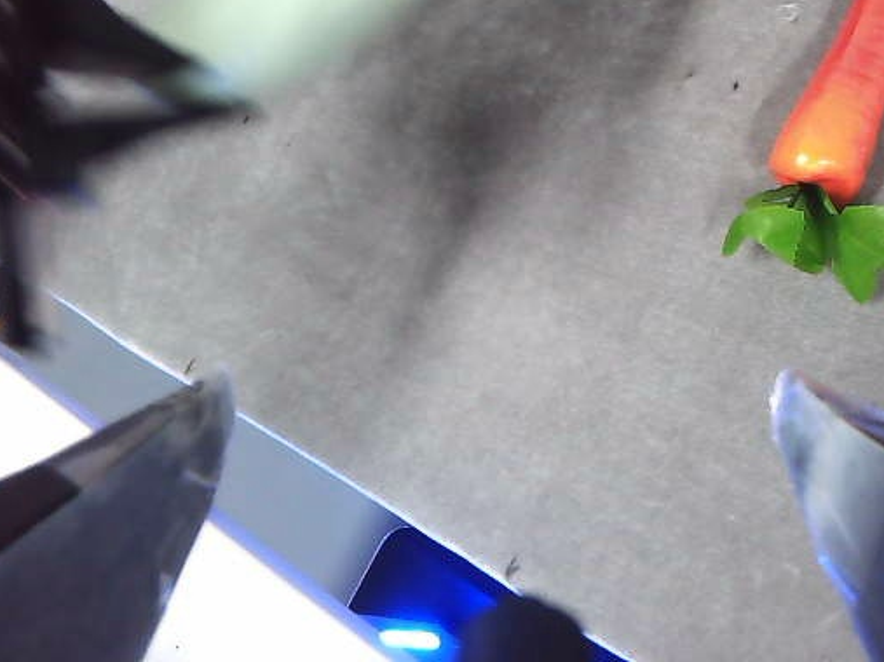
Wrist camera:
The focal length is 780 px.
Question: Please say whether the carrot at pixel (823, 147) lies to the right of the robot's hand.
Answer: Yes.

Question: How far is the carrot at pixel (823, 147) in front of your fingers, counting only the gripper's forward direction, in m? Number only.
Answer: 0.201

